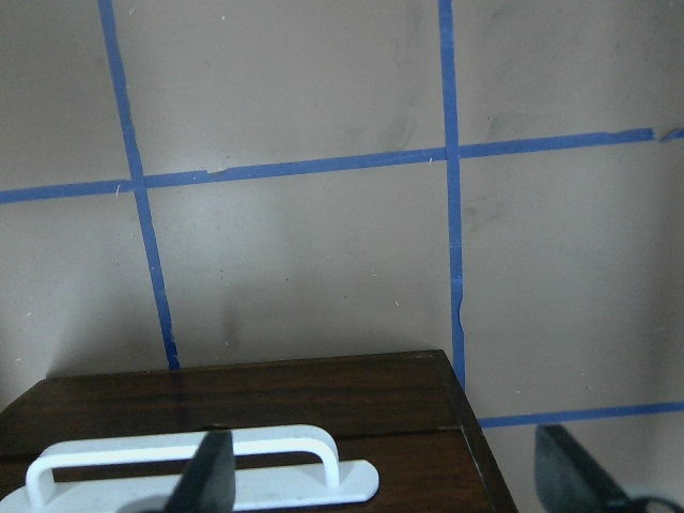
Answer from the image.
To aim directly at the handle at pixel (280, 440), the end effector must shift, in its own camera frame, down.
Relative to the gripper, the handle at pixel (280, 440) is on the left.
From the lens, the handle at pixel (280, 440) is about 0.257 m away.
